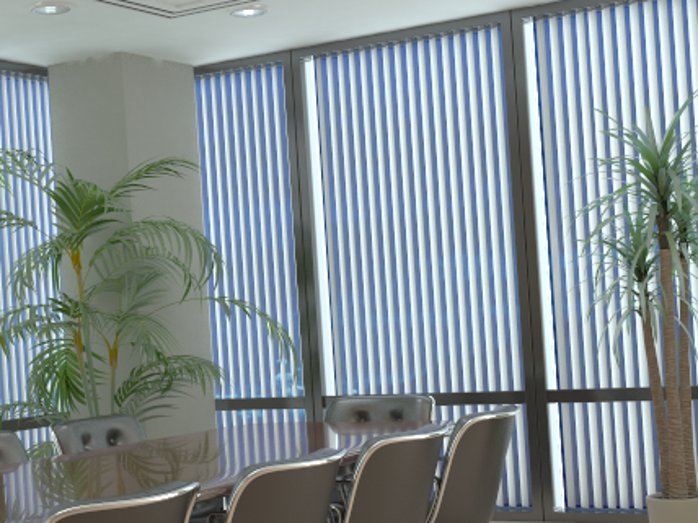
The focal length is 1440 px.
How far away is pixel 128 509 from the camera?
3.89 meters

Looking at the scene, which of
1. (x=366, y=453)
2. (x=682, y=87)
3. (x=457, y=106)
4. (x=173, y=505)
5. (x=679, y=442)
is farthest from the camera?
(x=457, y=106)

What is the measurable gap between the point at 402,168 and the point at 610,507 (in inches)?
96.4

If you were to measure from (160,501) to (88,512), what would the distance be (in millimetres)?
232

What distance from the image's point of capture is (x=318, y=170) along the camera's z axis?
9463mm

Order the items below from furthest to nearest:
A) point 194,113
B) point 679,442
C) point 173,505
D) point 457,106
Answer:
point 194,113 > point 457,106 > point 679,442 > point 173,505

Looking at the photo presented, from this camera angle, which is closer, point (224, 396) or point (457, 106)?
point (457, 106)

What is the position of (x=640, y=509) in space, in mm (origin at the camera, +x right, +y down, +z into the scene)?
(1680, 1440, 8449)

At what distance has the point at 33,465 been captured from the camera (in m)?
6.06

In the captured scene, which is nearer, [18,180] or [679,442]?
[679,442]

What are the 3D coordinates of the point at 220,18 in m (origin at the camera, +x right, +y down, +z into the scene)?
(-0.74, -1.39, 8.25)

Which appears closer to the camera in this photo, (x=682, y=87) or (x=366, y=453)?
(x=366, y=453)

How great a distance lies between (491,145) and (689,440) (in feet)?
7.34

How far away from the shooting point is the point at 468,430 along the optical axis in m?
6.06

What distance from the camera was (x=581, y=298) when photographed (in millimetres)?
8593

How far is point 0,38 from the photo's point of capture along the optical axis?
830cm

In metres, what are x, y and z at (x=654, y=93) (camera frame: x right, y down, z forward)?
(1.72, -0.95, 8.36)

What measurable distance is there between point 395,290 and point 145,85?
2.07 meters

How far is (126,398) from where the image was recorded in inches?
320

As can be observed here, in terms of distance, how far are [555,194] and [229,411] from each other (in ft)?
8.94

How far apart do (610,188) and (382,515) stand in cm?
374

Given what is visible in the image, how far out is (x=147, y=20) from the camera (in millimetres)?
8135

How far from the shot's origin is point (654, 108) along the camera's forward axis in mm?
8366
